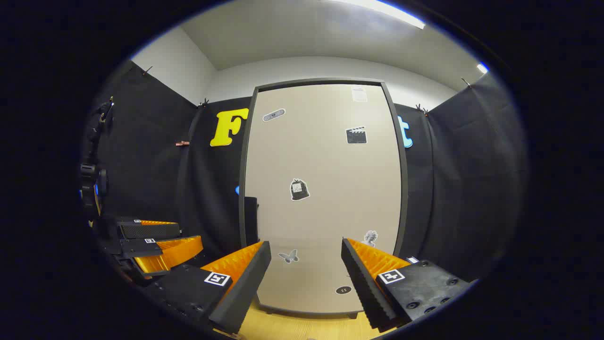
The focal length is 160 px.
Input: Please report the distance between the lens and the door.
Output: That's 31.1 cm.
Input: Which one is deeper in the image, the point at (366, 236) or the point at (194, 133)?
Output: It would be the point at (194, 133).
